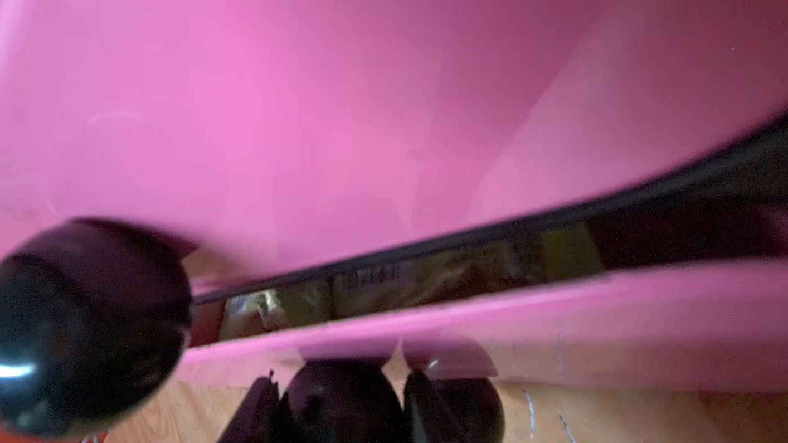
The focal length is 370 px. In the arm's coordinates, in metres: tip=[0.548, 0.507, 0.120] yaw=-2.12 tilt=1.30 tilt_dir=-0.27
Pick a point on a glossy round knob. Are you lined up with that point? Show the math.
Glossy round knob: at (339, 440)
Spot straight below the gripper: (341, 396)
Error right in the image ≈ 0.011 m
Error up in the image ≈ -0.011 m
Image right, in the arm's axes = (cos(yaw), sin(yaw)) = (cos(-2.12), sin(-2.12)) = (-0.522, -0.853)
Image up, in the arm's axes = (-sin(yaw), cos(yaw)) = (0.853, -0.522)
Move = error right × image right + error up × image up = 0.011 × (-0.522, -0.853) + (-0.011) × (0.853, -0.522) = (-0.015, -0.004) m
New position = tip + move = (0.548, 0.507) + (-0.015, -0.004) = (0.533, 0.503) m
Distance to move = √((-0.015)² + (-0.004)²) = 0.016 m
Lined up (within 0.02 m)? 0.016 < 0.02, so yes
